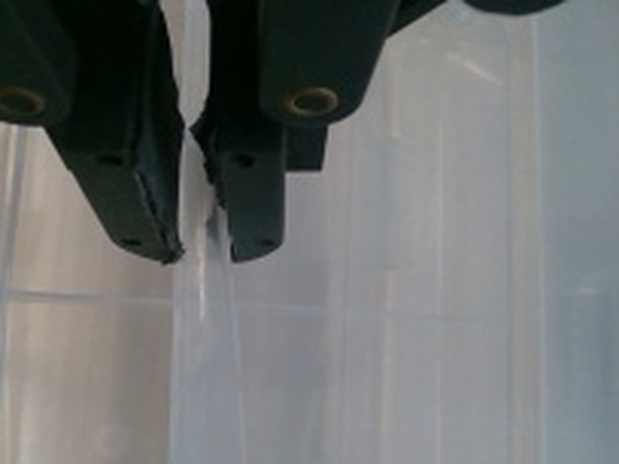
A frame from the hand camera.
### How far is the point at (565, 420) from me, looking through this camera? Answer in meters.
0.246 m

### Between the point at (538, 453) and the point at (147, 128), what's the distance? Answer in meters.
0.207 m

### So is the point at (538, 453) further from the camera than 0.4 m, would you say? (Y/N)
N

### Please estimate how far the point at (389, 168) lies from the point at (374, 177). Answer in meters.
0.008 m

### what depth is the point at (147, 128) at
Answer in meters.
0.081 m

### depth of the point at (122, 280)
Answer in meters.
0.274 m

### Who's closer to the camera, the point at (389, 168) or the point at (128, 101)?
the point at (128, 101)

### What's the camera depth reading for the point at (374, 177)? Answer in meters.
0.216 m

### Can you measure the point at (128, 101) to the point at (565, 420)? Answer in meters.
0.221 m

